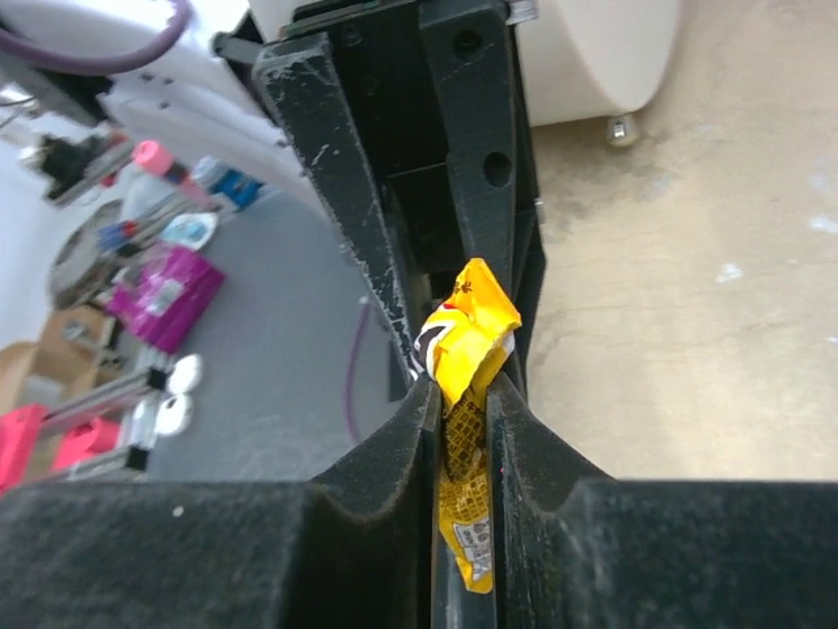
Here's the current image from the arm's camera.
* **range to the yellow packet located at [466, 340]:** 12.7 cm
